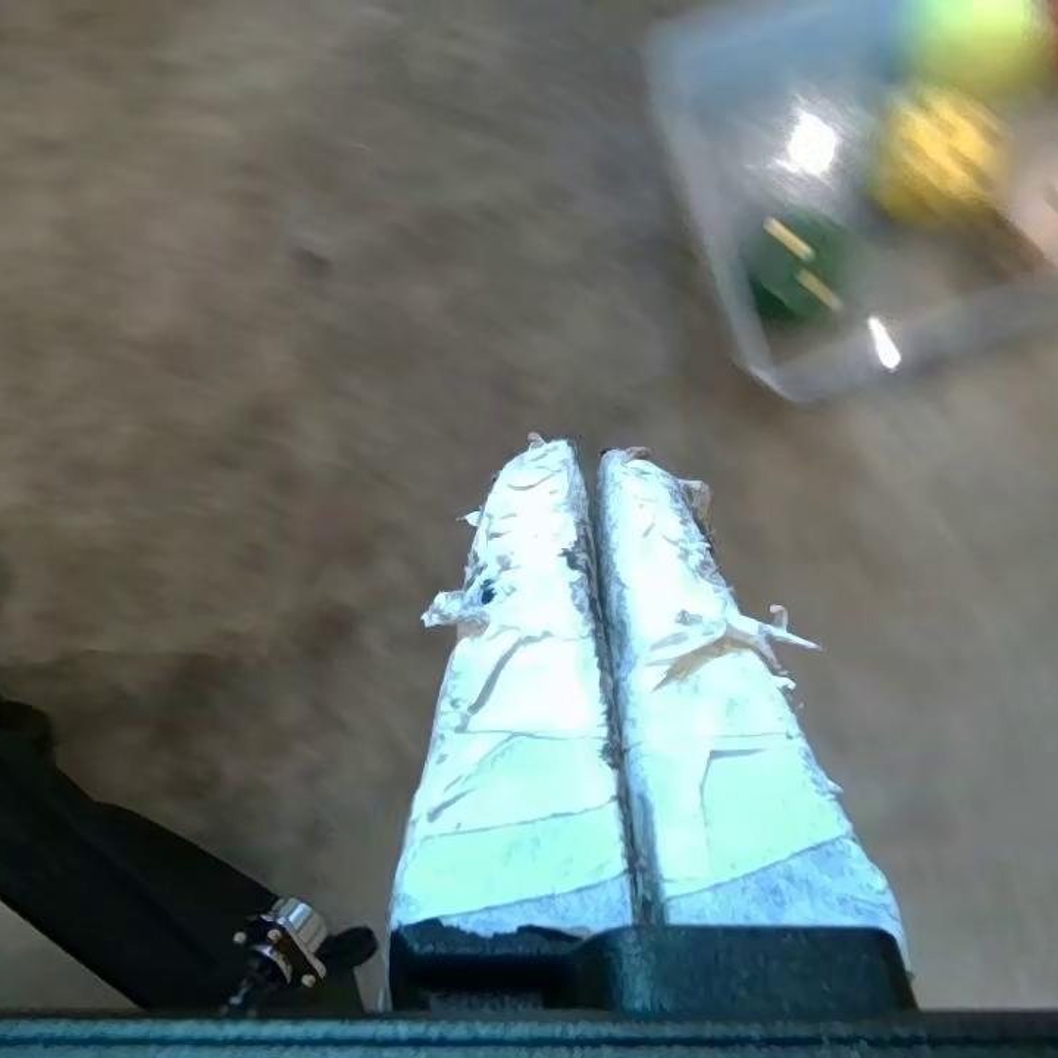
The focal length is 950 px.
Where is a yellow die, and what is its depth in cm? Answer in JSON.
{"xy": [944, 163], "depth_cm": 50.1}
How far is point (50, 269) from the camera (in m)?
0.543
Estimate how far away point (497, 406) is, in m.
0.543
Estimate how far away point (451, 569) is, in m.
0.550
